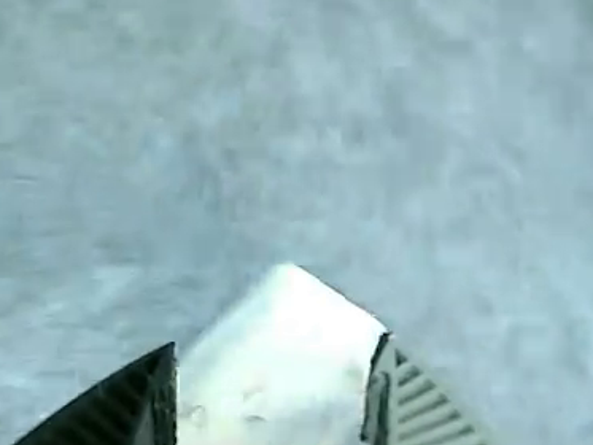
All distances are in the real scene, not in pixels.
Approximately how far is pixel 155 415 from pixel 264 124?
54 mm

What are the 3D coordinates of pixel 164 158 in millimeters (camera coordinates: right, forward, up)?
(-24, 129, 12)

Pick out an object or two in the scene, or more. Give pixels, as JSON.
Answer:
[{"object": "white block", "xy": [269, 417]}]

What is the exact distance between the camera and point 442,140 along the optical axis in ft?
0.444

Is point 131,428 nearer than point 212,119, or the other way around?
point 131,428

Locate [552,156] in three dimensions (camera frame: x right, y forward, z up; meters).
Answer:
(0.047, 0.140, 0.012)

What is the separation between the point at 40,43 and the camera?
0.117 meters

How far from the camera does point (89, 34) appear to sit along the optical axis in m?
0.117

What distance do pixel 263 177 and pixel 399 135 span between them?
2.6cm

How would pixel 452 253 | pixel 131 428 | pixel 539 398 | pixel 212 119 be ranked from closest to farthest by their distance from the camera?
pixel 131 428 < pixel 212 119 < pixel 452 253 < pixel 539 398

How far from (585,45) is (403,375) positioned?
0.066 meters

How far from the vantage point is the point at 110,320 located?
0.466 ft

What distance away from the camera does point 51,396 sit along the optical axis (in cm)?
14.8

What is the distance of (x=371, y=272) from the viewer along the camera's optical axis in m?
0.146

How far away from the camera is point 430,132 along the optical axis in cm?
13.4

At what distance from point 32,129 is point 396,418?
77 millimetres

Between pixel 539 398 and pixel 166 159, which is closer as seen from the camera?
pixel 166 159

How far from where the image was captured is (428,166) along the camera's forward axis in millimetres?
137
